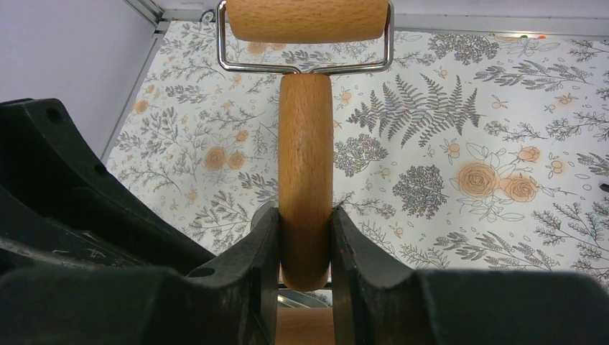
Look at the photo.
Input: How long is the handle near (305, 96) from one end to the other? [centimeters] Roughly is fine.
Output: 9 cm
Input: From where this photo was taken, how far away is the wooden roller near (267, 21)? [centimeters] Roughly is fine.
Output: 11 cm
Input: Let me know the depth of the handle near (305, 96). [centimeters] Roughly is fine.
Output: 12 cm
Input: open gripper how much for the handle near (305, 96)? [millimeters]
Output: 22 mm
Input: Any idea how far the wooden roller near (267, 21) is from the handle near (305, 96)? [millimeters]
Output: 30 mm
